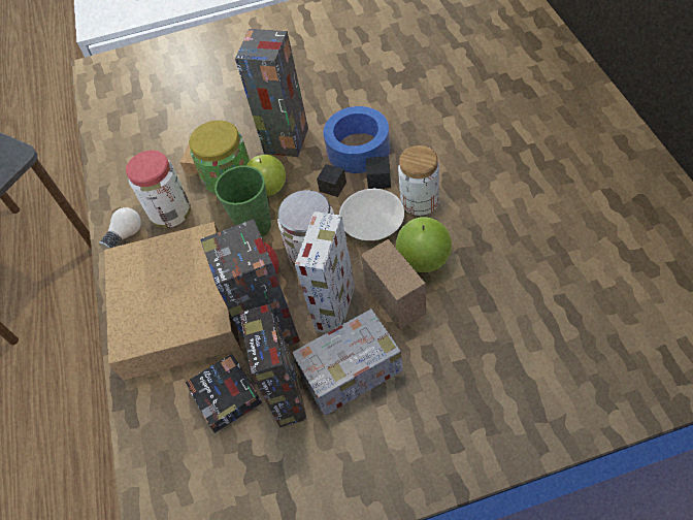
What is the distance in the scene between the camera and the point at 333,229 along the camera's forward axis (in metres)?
0.87

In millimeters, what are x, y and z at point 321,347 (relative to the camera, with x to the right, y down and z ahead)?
(-33, 115, 908)

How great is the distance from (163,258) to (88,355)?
116.5 cm

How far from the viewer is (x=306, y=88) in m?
1.29

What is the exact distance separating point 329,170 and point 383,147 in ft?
0.32

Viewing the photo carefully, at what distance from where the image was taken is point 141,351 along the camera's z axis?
943mm

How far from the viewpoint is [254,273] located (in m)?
0.82

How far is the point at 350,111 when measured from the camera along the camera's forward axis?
1.17 metres

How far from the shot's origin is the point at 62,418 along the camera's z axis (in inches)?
76.34

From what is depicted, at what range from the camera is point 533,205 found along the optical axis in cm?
107.6

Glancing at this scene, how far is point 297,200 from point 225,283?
224mm

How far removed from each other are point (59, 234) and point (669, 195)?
1.94 m

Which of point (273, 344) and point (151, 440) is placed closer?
point (273, 344)

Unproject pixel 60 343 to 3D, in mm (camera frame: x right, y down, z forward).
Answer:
(-866, 251, 2080)

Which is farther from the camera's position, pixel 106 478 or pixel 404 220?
pixel 106 478

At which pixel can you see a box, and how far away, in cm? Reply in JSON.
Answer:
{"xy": [272, 91], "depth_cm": 107.0}

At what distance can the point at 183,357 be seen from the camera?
38.19 inches

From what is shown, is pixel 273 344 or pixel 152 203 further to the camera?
pixel 152 203
